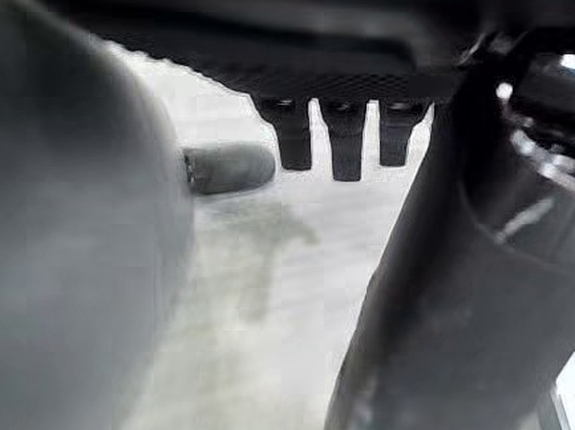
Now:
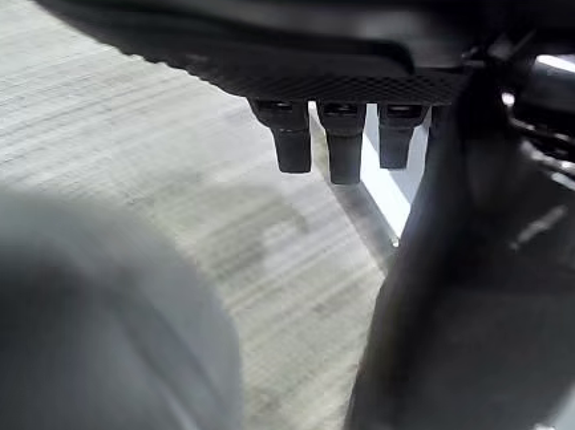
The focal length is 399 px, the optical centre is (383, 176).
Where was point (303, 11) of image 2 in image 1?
on the gripper
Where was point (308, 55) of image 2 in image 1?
on the gripper
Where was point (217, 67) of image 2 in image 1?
on the gripper
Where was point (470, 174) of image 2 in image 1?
on the gripper
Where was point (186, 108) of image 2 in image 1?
out of view
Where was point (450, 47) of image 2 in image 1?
on the gripper
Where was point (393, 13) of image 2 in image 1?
on the gripper
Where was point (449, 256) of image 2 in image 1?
on the gripper
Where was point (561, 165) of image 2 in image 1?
on the gripper
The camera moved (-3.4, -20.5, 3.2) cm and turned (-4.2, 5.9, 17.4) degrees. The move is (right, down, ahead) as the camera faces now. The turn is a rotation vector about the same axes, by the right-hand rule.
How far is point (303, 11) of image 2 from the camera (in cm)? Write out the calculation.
Match in image 1: it moves with the camera, so can't triangulate
Depth by eye: about 5.5 cm
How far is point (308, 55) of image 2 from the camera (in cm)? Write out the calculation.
Match in image 1: it moves with the camera, so can't triangulate
Depth by eye: about 6.4 cm
